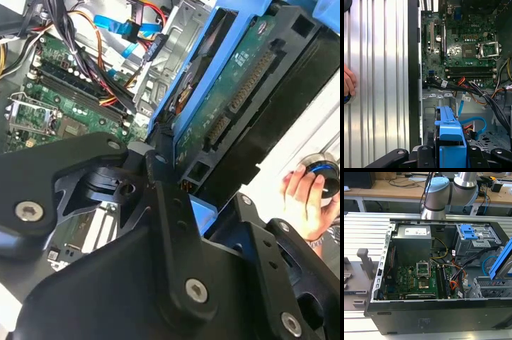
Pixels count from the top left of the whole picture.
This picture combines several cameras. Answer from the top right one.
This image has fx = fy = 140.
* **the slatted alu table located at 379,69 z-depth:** 0.469 metres
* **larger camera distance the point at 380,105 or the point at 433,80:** the point at 380,105
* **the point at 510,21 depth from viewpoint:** 0.358 metres
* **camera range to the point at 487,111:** 0.442 metres
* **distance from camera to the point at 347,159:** 0.465 metres
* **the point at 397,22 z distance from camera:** 0.472 metres
